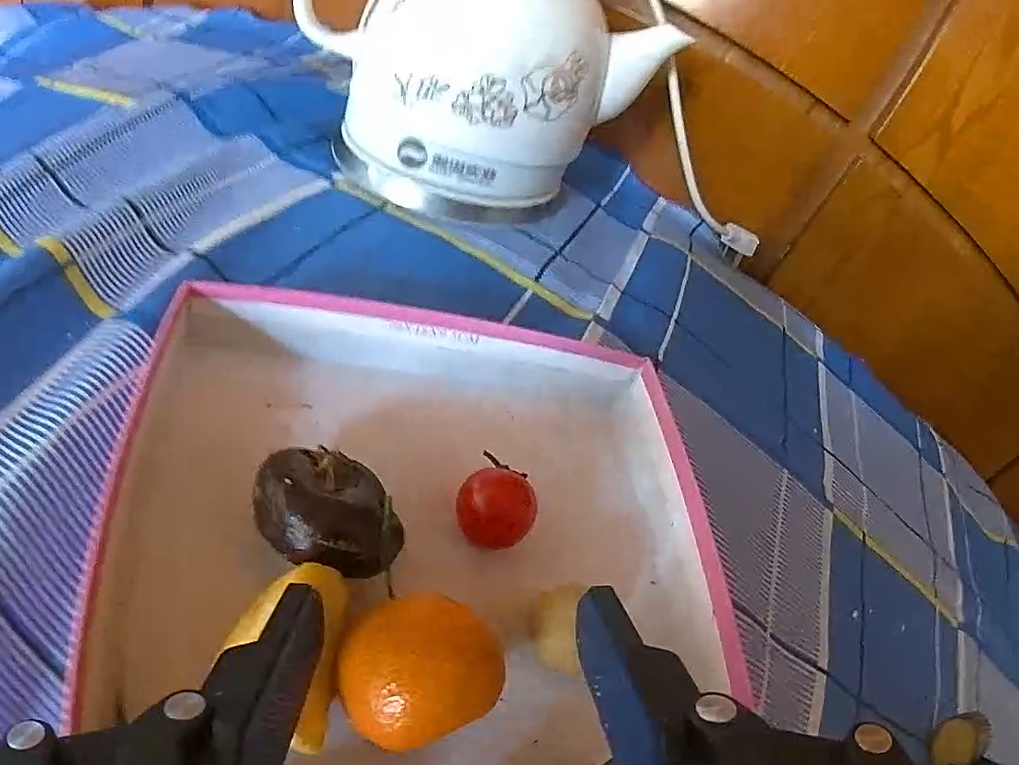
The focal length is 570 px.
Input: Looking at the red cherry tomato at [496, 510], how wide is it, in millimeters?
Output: about 26mm
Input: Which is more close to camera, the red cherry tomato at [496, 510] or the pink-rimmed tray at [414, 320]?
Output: the red cherry tomato
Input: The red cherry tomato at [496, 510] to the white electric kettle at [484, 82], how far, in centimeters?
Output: about 21.1cm
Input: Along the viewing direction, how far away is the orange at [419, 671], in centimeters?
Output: about 11.8cm
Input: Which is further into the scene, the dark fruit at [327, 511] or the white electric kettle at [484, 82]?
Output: the white electric kettle
